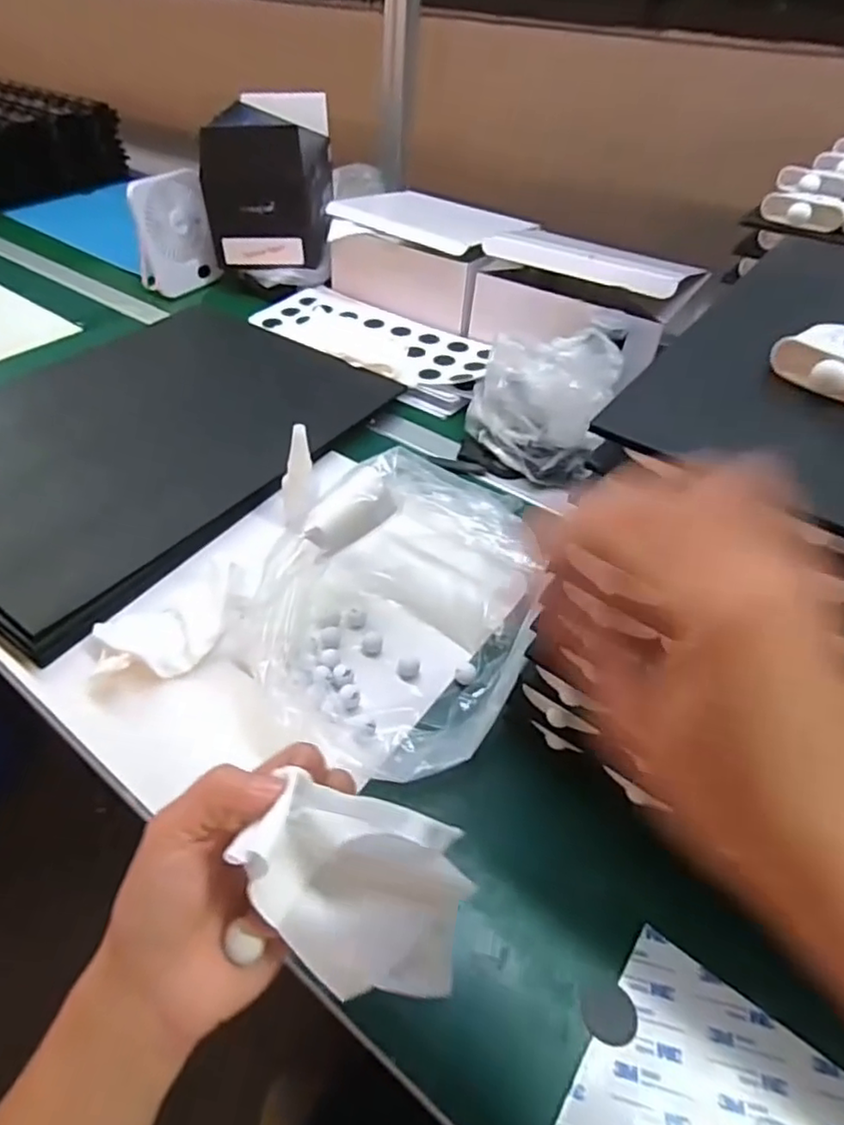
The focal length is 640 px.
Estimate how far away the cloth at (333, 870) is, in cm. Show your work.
Edge pixels: (247, 883), (473, 884)
True size ≈ 9.4 cm
Size in the image = √((473 - 247)² + (884 - 883)²) = 226 px
Distance from the camera = focal length × true size / size in the image = 640 × 9.4 / 226 = 26.6 cm
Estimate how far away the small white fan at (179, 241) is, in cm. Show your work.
Edge pixels: (157, 175), (185, 295)
True size ≈ 19.0 cm
Size in the image = √((185 - 157)² + (295 - 175)²) = 123 px
Distance from the camera = focal length × true size / size in the image = 640 × 19.0 / 123 = 98.9 cm
